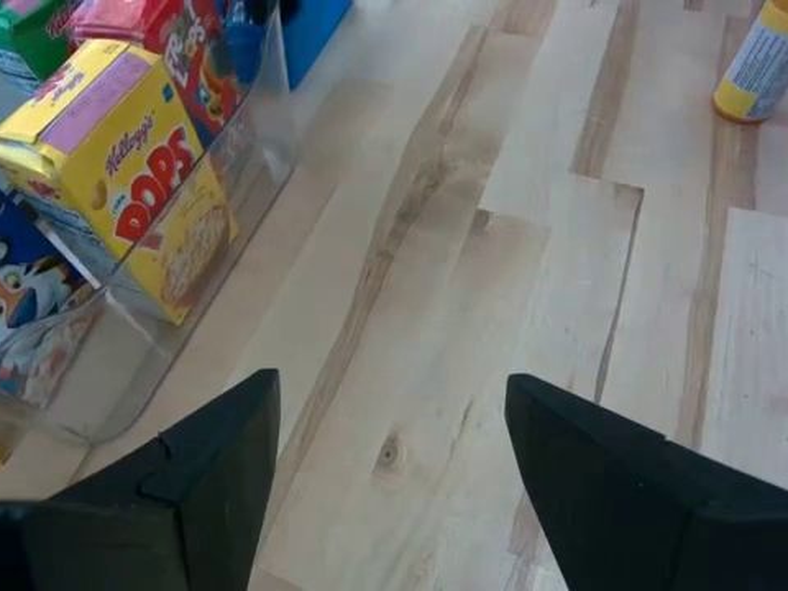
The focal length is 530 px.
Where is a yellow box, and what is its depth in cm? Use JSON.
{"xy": [96, 148], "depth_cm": 20.7}
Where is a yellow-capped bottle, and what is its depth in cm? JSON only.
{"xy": [780, 58], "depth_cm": 28.6}
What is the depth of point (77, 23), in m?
0.24
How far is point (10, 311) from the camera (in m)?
0.24
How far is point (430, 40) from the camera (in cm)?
40.5
